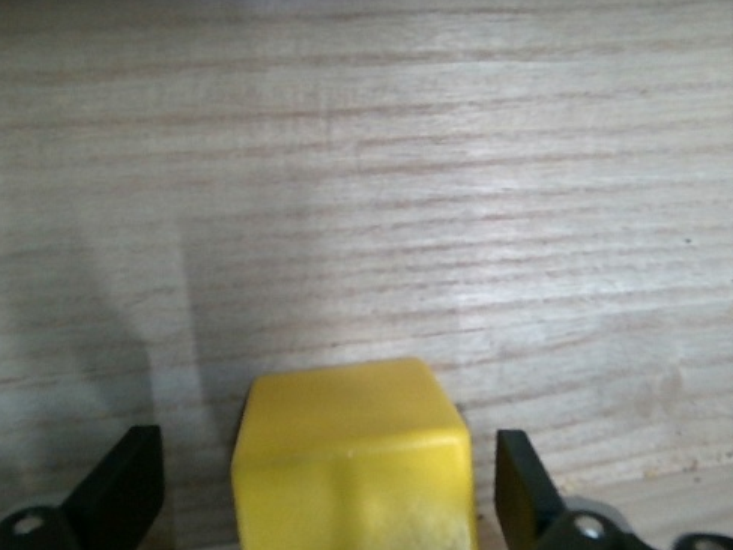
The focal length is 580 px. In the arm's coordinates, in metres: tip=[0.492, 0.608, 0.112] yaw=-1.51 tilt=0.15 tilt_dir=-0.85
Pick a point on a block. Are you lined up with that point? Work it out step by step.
Block: pixel (350, 474)
Going straight down, the gripper lands at: (335, 445)
Offset right in the picture ≈ 0.002 m
Offset up in the picture ≈ 0.011 m (measured parallel to the ground, though from here the point appears below the landing spot)
Picture right, in the arm's axes = (cos(yaw), sin(yaw)) = (cos(-1.51), sin(-1.51)) = (0.061, -0.998)
Picture up, in the arm's axes = (-sin(yaw), cos(yaw)) = (0.998, 0.061)
Move = offset right · picture right + offset up · picture up = 0.002 · (0.061, -0.998) + 0.011 · (0.998, 0.061) = (0.011, -0.001) m
Target = tip + move = (0.492, 0.608) + (0.011, -0.001) = (0.503, 0.607) m
Length of the move = √(0.011² + (-0.001)²) = 0.011 m
Lined up (within 0.02 m)? 0.011 < 0.02, so yes
